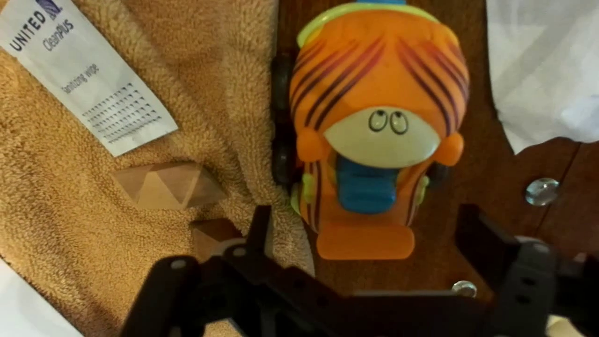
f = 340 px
Query: Looking at this photo, what's the depth of the white packet located at column 89, row 79? Use a full sentence.
Result: The camera sees the white packet located at column 89, row 79 at a depth of 163 millimeters.
Query: Compute the depth of the crumpled white sheet located at column 547, row 70 in camera coordinates. Use a full sentence.
Result: The range from the camera to the crumpled white sheet located at column 547, row 70 is 181 millimeters.
Query: Along the viewing direction, how far away is point column 18, row 239? Use a full sentence.
Result: From where the picture was taken, point column 18, row 239 is about 201 millimeters away.
